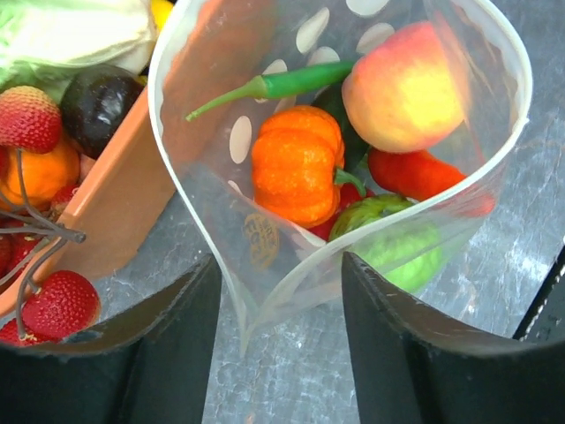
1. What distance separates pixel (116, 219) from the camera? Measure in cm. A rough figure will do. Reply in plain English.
Its depth is about 28 cm.
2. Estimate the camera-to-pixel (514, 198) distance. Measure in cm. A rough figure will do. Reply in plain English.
I'd estimate 35 cm.
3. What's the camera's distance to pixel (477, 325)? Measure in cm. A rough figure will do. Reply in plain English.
It's 35 cm away.
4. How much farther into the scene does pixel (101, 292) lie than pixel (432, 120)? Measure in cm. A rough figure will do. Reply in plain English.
Pixel (101, 292) sits 17 cm further back.
